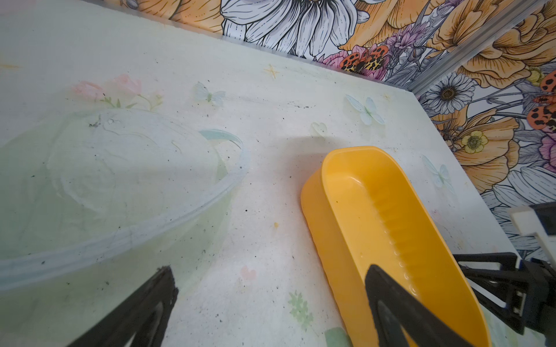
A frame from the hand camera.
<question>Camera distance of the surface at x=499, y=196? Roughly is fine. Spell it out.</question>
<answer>sixty centimetres</answer>
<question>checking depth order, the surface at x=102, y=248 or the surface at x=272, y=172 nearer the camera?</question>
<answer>the surface at x=102, y=248</answer>
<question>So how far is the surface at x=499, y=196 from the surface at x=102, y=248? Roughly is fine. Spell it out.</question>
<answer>ninety-five centimetres</answer>
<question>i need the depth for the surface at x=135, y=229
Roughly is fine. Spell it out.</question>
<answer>seventeen centimetres</answer>
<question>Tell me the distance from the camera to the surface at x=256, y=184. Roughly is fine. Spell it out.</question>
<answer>twenty-five centimetres</answer>
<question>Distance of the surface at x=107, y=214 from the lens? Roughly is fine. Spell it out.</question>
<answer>seventeen centimetres</answer>
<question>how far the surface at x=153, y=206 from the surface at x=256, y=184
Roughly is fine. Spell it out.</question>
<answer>eleven centimetres</answer>
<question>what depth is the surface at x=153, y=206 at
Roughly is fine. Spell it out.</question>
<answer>nineteen centimetres</answer>
